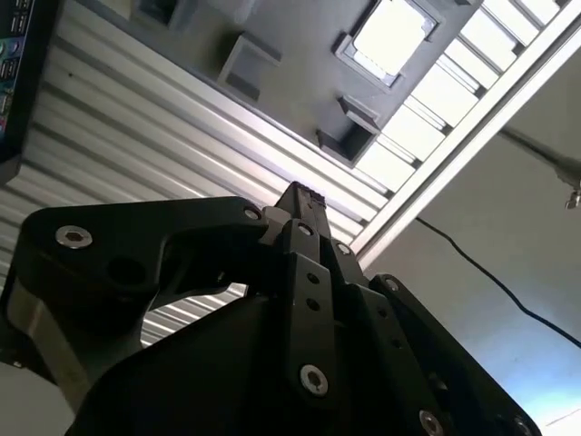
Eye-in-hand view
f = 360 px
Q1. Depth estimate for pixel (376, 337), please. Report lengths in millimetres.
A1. around 81 mm

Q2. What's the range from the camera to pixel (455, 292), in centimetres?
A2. around 156.4 cm

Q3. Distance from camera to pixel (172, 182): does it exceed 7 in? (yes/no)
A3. yes

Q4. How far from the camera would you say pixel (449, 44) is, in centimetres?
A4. around 28.1 cm

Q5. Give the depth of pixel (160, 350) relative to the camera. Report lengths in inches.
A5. around 2.5 in

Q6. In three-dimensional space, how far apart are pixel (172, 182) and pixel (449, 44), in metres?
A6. around 0.269 m

